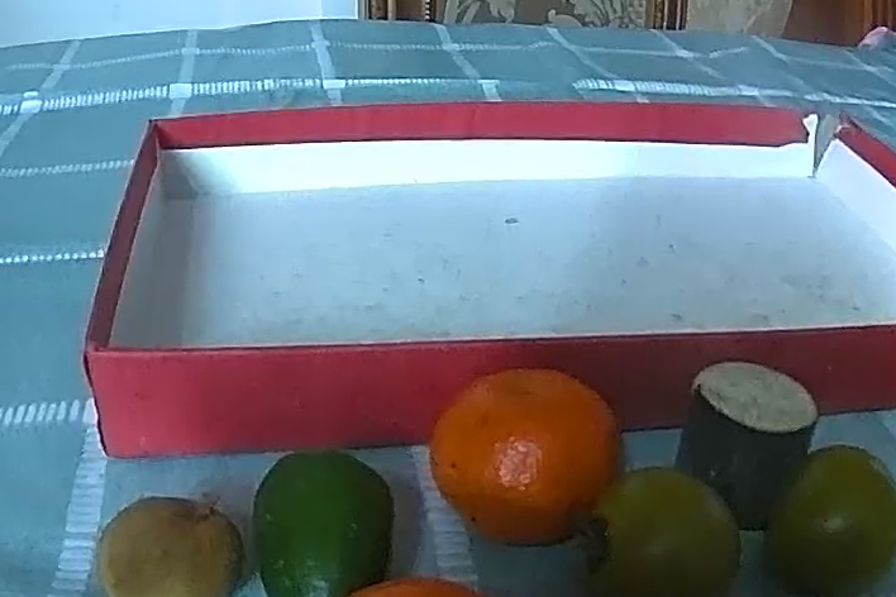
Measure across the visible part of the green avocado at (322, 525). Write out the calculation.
Real span ≈ 3.4 cm
Edge pixels: (256, 573), (385, 481)
Apparent span = sqrt((385 - 256)^2 + (573 - 481)^2) = 158 px
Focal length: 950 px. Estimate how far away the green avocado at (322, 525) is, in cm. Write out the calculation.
Distance = focal length * real span / apparent span = 950 * 3.4 / 158 = 20.4 cm
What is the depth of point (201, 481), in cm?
24.3
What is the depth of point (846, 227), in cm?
36.5
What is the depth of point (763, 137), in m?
0.401
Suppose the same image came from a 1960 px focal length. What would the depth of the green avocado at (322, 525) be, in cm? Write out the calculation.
Distance = focal length * real span / apparent span = 1960 * 3.4 / 158 = 42.2 cm
